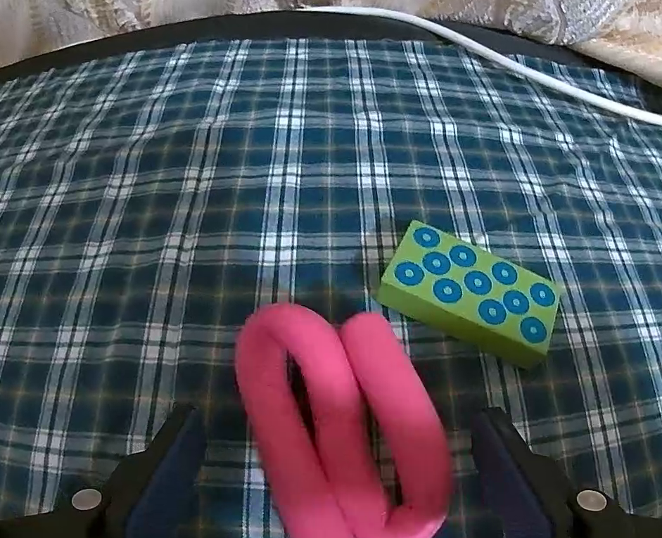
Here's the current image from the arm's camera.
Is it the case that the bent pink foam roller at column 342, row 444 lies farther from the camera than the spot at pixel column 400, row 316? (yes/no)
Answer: No
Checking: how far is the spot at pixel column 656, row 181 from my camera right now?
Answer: Around 20 centimeters
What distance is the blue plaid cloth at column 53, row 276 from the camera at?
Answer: Around 15 centimeters
